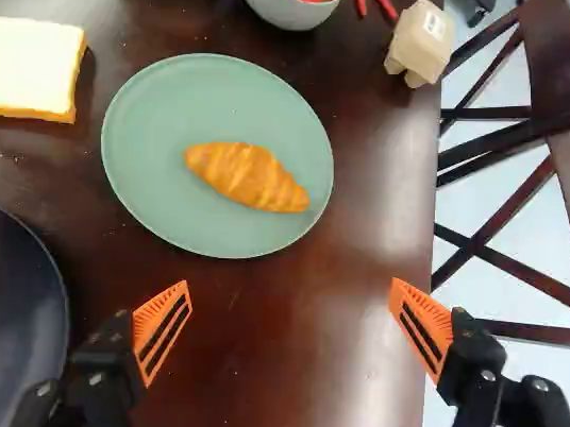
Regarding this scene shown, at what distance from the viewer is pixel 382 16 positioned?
514 mm

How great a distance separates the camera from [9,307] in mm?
200

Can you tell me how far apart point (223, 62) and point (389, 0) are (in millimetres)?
414

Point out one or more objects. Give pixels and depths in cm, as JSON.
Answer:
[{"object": "croissant", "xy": [248, 175], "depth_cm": 26.8}, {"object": "dark plate", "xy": [18, 323], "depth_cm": 19.9}, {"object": "green plate", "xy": [152, 191], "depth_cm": 26.4}]

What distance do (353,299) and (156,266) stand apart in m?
0.225

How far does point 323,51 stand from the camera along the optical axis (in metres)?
0.430

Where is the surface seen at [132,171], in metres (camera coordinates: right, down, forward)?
(-0.155, -0.042, 0.263)

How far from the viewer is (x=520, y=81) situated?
2141 mm

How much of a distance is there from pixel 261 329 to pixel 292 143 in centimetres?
22.8

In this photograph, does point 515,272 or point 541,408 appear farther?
point 515,272

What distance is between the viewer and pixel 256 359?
249mm

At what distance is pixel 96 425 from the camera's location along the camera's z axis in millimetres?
82

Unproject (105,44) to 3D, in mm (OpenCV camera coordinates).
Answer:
(-211, -199, 315)

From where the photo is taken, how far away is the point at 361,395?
0.267 meters

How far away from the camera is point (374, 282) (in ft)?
1.051

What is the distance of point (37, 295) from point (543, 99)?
771mm

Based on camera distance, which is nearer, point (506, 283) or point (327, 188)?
point (327, 188)

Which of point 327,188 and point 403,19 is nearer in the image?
point 327,188
